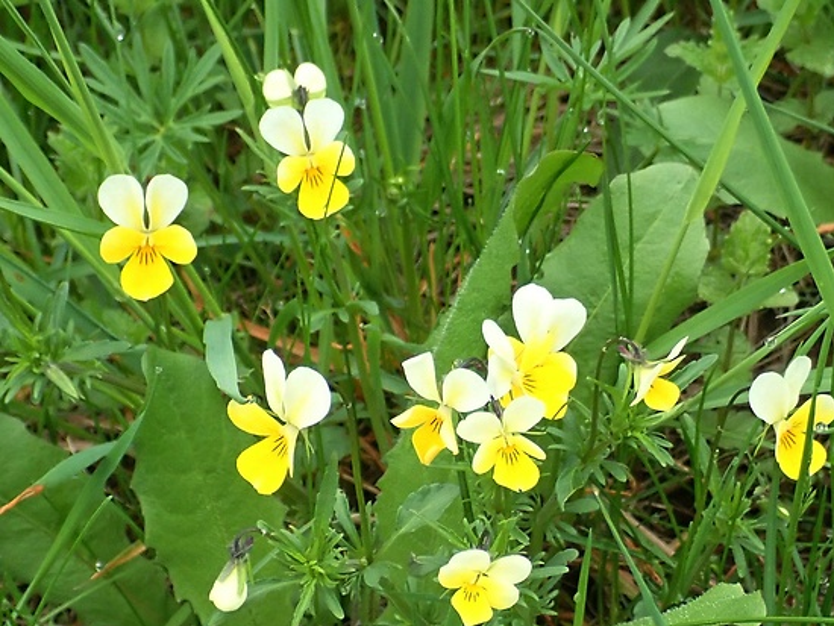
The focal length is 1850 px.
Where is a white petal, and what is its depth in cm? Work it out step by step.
Pixel: (273, 382)
Edges: (269, 350), (282, 420)
Apparent size = √((282 − 269)² + (420 − 350)²) = 71 px
True size ≈ 1.2 cm
Depth = focal length × true size / apparent size = 1850 × 1.2 / 71 = 31.3 cm
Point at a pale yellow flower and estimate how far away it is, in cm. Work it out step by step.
Pixel: (144, 232)
Edges: (134, 178), (152, 297)
Apparent size = √((152 − 134)² + (297 − 178)²) = 120 px
True size ≈ 2.2 cm
Depth = focal length × true size / apparent size = 1850 × 2.2 / 120 = 33.9 cm
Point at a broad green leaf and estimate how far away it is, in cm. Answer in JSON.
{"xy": [755, 167], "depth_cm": 45.6}
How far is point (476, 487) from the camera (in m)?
0.341
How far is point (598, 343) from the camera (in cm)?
39.4
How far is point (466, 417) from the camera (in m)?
0.308
